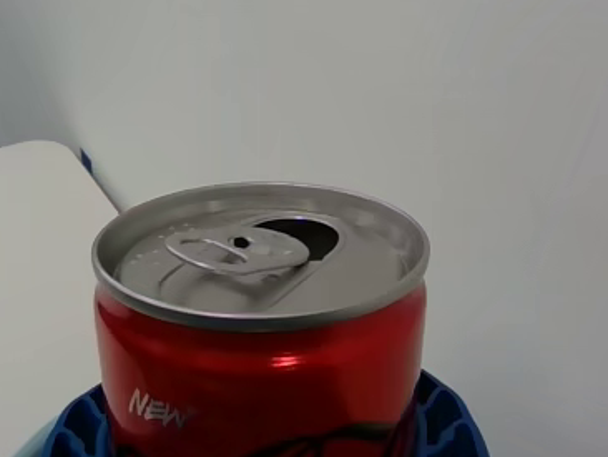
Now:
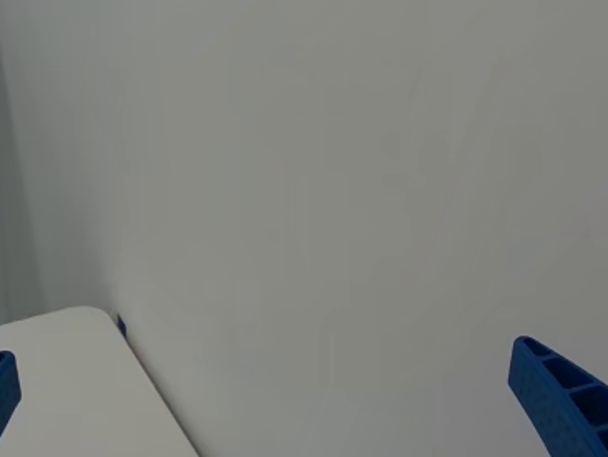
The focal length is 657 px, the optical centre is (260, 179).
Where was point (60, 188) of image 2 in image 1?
[2, 5]
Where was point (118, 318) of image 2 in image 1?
[81, 153]
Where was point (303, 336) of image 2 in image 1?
[320, 144]
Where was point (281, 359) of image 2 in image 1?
[289, 176]
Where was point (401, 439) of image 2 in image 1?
[453, 260]
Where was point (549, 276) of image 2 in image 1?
out of view
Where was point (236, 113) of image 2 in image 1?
out of view
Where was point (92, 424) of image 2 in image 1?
[58, 263]
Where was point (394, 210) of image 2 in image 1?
out of view
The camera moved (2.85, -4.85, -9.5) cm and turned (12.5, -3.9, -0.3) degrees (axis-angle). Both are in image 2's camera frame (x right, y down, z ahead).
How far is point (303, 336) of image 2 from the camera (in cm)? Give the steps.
Same point in image 1: (320, 144)
Lens distortion: small
Without the rotation = (320, 144) rotated by (-12.5, 3.9, 0.3) degrees = (366, 289)
Disparity in x = 366 − 303 = 63 px
Pixels from centre = 366 − 260 = 106 px
Depth = (focal length × move right − pixels from centre × move ahead) ÷ disparity = (657 × 2.85 − 106 × (-9.5)) ÷ 63 = (1872.45 − (-1007)) ÷ 63 = 2879.45 ÷ 63 = 45.7 cm
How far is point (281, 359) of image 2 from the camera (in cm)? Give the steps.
Same point in image 1: (289, 176)
Lens distortion: small
Without the rotation = (289, 176) rotated by (-12.5, 3.9, 0.3) degrees = (335, 322)
Disparity in x = 335 − 281 = 54 px
Pixels from centre = 335 − 260 = 75 px
Depth = (focal length × move right − pixels from centre × move ahead) ÷ disparity = (657 × 2.85 − 75 × (-9.5)) ÷ 54 = (1872.45 − (-712.5)) ÷ 54 = 2584.95 ÷ 54 = 47.9 cm
